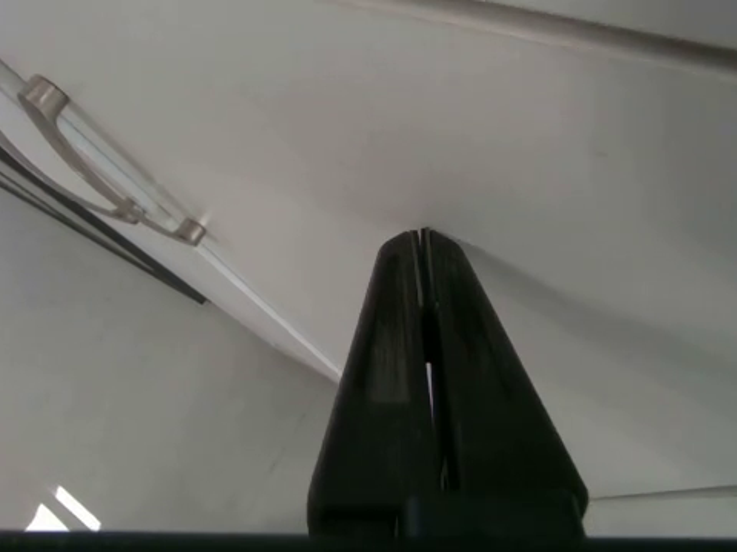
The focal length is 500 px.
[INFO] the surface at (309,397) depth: 0.978 m.
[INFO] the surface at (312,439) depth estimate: 0.949 m.
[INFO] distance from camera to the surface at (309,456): 0.934 m.
